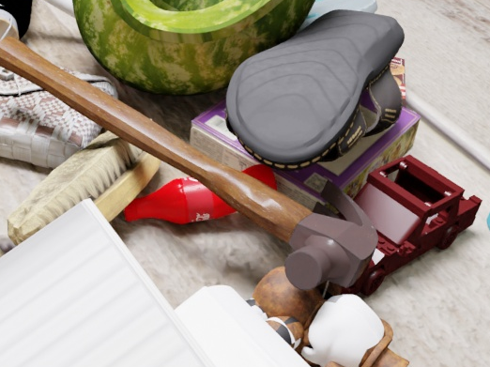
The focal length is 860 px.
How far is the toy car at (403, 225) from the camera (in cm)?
67.7
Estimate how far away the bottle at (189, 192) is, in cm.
67.2
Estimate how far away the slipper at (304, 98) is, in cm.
69.2
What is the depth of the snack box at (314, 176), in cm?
75.0
